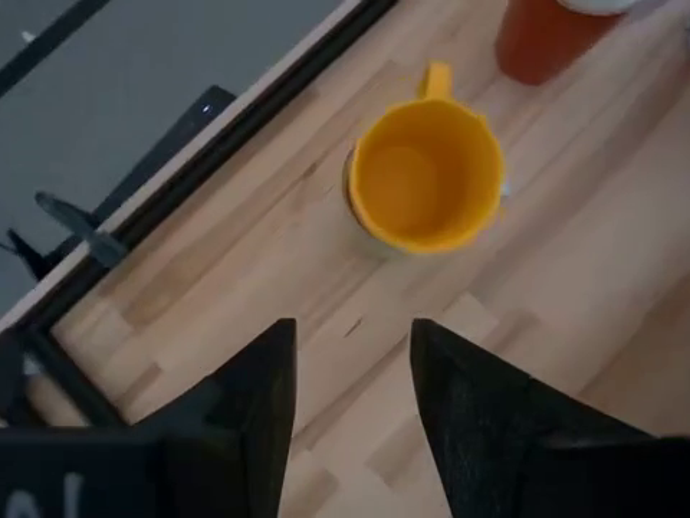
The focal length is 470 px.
Q1. What's the front-to-back distance from the orange mug at 424,176 to point 633,141, relative to the camera, in inches? Round it. Digits only.
A1. 5

Q2. What's the camera depth reading for point 43,167, in inches? Round it. Digits only.
A2. 51

Q3. I'd like to know the distance between point 38,97 and the orange mug at 424,176. In inches, please. Round it. Digits only.
A3. 57

Q4. Along the viewing direction, how far away is point 620,184, in inches? Round it. Digits only.
A4. 18

